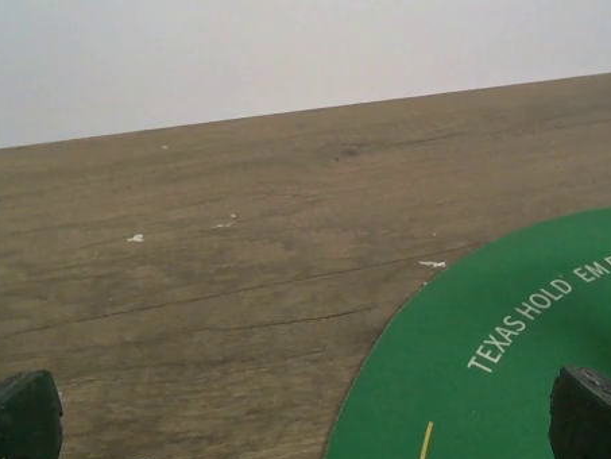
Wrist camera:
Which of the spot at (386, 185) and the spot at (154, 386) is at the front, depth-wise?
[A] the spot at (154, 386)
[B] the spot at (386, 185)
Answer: [A]
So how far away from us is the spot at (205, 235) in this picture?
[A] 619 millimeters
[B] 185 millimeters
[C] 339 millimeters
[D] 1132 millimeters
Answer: [C]
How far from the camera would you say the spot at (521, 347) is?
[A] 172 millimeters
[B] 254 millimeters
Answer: [B]
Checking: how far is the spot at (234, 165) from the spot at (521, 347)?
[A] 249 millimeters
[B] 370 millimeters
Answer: [A]
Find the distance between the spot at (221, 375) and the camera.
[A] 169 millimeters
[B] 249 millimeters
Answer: [B]
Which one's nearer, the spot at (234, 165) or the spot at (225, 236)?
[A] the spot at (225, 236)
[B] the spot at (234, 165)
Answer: [A]
